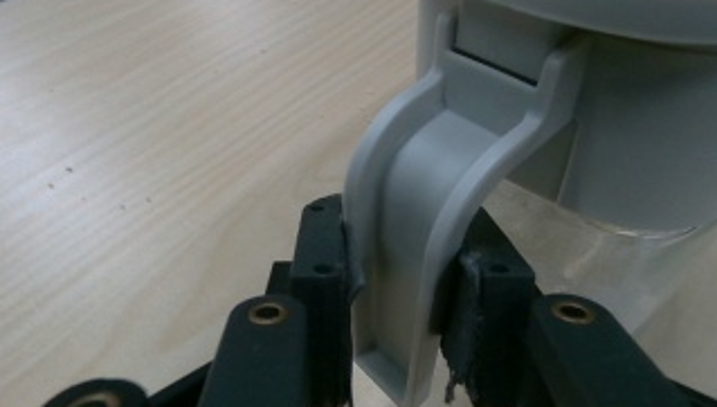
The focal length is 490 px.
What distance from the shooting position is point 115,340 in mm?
159

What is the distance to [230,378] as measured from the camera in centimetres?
5.7

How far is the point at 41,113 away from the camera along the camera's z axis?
0.25 m

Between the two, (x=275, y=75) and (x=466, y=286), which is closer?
(x=466, y=286)

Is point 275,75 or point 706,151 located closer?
point 706,151

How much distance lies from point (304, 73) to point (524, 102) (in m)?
0.21

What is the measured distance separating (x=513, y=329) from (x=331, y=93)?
0.19 metres

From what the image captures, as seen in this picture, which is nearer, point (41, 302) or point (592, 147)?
point (592, 147)

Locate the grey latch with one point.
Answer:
[425, 223]

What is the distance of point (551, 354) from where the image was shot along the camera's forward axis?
63 millimetres

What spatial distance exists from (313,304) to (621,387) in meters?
0.04

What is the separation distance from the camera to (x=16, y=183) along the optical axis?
0.22 m

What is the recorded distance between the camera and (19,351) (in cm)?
15.9

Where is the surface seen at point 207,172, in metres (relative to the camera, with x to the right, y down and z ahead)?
(-0.066, -0.014, 0.212)

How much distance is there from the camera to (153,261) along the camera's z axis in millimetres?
181

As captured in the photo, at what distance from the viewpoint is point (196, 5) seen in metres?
0.33

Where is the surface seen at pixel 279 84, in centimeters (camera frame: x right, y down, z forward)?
(-4.1, -6.3, 25.5)

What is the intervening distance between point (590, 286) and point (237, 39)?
0.23 meters
